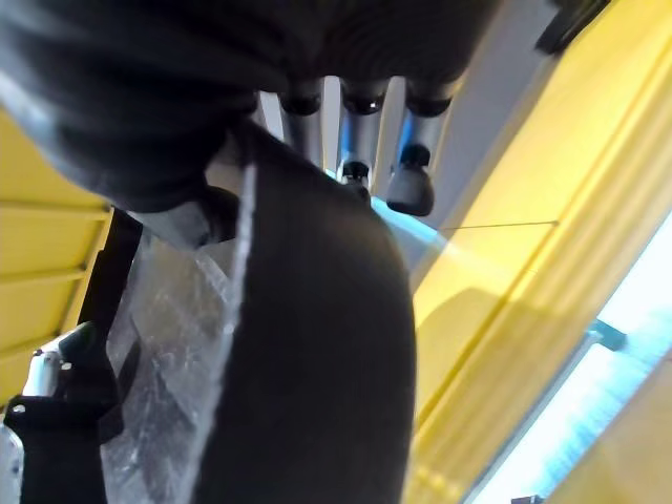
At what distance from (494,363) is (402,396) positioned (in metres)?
0.173

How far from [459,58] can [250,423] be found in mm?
91

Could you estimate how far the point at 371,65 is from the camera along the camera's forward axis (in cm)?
7.4

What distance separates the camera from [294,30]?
0.061 m

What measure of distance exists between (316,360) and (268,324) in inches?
0.51

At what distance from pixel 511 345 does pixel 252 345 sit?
210mm

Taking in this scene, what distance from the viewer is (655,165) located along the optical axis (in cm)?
18.8

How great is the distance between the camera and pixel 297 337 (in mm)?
66

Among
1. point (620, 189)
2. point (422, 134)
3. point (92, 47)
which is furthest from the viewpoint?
point (620, 189)

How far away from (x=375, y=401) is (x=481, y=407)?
19.2 centimetres

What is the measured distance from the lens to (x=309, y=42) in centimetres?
6.5

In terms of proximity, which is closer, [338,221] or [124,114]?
[124,114]

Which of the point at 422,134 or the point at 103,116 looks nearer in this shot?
the point at 103,116

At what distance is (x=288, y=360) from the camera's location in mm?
63

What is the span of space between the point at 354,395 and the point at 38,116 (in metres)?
0.076

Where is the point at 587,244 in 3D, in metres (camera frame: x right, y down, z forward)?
(0.161, -0.014, 0.200)

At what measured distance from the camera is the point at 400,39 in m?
0.069

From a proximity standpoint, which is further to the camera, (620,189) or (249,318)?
(620,189)

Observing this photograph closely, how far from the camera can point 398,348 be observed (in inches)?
3.19

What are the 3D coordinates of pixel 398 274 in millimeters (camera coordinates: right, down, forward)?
(20, 2, 84)

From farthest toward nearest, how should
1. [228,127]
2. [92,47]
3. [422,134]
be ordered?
[422,134]
[228,127]
[92,47]

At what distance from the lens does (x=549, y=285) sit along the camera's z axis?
0.207m

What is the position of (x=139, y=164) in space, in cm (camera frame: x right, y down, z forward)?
(-3.4, -2.0, 6.3)
